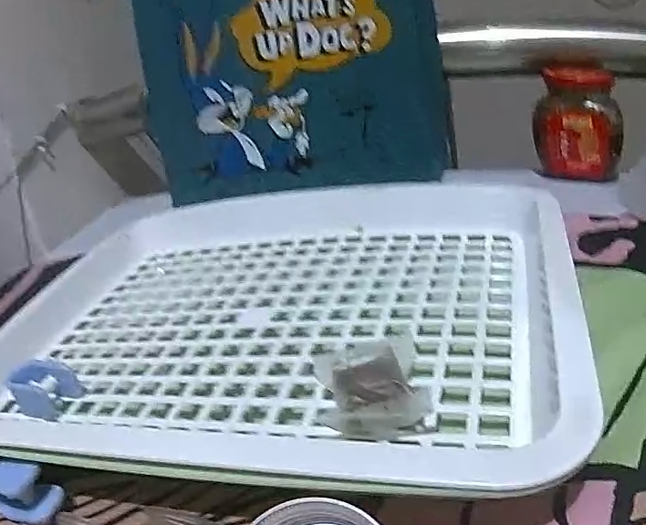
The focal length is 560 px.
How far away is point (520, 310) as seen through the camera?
10.08 inches

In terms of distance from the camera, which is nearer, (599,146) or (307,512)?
(307,512)

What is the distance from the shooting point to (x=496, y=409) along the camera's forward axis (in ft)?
0.647

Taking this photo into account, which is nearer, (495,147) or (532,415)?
(532,415)

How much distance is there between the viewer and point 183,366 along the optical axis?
266 mm

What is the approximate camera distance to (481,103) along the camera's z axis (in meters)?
0.563

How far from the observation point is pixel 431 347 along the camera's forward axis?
244mm

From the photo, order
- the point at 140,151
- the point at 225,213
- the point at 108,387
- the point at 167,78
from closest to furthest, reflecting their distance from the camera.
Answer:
the point at 108,387 → the point at 225,213 → the point at 167,78 → the point at 140,151

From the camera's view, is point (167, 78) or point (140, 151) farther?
point (140, 151)

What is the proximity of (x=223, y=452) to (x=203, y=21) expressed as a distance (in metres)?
0.430

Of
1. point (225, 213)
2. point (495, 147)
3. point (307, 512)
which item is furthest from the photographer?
point (495, 147)

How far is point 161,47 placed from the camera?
1.607ft

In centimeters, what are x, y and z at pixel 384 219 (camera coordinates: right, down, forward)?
(4.1, -2.9, 37.7)

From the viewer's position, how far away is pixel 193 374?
26.5cm

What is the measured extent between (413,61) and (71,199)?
0.428 m

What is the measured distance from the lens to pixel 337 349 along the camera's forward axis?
0.253m

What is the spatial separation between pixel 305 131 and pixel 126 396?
31.0 cm

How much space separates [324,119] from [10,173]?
351 millimetres

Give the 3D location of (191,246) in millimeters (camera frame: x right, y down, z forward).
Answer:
(-99, -15, 420)

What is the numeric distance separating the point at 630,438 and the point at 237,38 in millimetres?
448

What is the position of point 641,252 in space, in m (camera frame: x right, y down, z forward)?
(0.197, -0.016, 0.313)

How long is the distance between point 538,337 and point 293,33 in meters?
0.355

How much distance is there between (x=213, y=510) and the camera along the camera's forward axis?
0.191 metres
